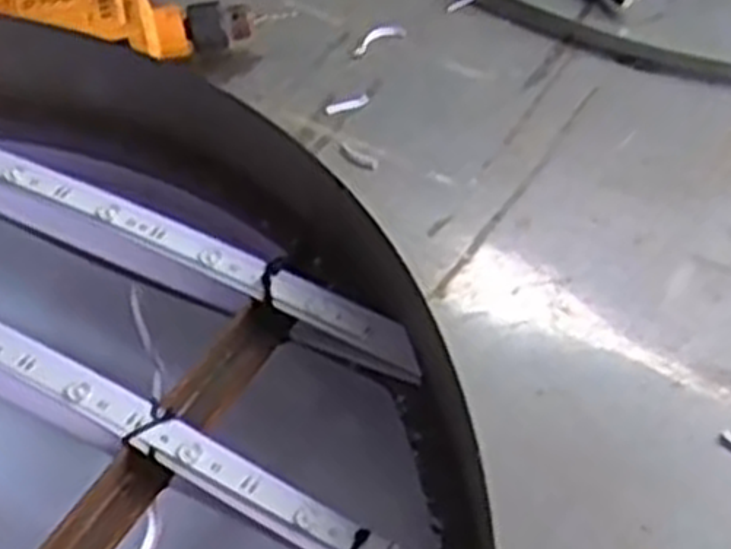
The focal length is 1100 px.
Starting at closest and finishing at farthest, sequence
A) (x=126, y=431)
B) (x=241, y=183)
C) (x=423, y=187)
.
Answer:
1. (x=126, y=431)
2. (x=241, y=183)
3. (x=423, y=187)

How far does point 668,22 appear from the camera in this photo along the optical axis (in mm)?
1072

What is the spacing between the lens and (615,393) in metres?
0.76

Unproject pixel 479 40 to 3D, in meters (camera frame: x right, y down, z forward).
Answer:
(0.109, -0.222, 1.046)

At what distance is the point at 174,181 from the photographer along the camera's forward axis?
2.808 feet

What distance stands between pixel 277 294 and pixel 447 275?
0.18 meters

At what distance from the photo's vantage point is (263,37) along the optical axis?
1.03 metres

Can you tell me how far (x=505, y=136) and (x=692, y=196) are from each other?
16.7cm

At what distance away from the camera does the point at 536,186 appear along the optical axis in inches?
35.38

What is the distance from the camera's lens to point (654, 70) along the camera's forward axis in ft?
3.20

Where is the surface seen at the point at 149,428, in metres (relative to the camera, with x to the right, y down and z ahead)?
(-0.123, 0.089, 0.640)

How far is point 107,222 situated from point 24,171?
76mm

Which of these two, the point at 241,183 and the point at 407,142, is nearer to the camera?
the point at 241,183

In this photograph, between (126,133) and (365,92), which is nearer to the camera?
(126,133)

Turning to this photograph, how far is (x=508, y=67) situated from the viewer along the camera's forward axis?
1.01 m

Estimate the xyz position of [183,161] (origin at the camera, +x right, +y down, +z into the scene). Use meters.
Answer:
(-0.136, -0.085, 0.841)

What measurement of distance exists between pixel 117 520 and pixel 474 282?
1.075 ft

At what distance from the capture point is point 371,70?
100.8 cm

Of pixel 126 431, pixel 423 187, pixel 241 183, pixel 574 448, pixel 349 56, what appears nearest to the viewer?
pixel 126 431

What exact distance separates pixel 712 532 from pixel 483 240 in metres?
0.29

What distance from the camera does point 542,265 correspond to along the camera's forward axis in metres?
0.85

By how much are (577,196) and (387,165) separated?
161mm
